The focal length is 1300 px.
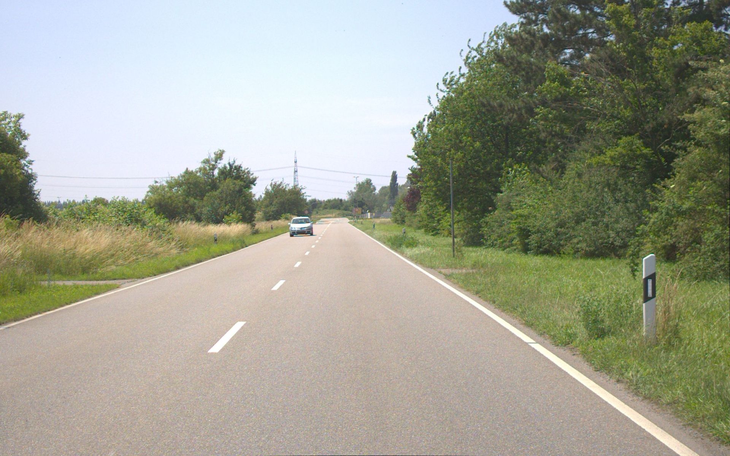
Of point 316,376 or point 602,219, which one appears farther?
point 602,219

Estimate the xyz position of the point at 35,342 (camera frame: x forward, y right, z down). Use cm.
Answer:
(1626, -408, 148)

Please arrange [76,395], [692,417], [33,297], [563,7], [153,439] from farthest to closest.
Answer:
[563,7]
[33,297]
[76,395]
[692,417]
[153,439]

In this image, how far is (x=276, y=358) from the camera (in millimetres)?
13665

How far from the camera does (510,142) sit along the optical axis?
63086mm

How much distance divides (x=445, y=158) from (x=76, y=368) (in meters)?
49.4

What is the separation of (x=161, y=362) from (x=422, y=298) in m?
10.0

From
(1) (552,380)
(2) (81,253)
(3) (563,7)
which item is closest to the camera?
(1) (552,380)

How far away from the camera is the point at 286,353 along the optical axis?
46.1ft

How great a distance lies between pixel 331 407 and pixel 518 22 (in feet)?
179

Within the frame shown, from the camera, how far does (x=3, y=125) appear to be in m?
49.2

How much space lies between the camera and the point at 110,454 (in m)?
8.21

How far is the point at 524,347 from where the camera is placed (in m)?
14.6

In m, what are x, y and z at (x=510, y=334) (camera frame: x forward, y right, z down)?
(16.31, 1.86, 1.38)

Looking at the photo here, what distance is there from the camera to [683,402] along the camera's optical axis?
10.1 metres

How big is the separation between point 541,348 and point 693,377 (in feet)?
12.5

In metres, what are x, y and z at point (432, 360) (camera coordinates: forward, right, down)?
(13.51, 0.72, 1.41)

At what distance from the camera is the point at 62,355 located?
14411 millimetres

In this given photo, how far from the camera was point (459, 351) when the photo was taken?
46.1ft

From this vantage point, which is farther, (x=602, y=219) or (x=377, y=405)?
(x=602, y=219)

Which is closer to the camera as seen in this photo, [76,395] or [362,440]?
[362,440]

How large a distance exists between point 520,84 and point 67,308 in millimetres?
44404

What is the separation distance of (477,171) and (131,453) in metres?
53.8
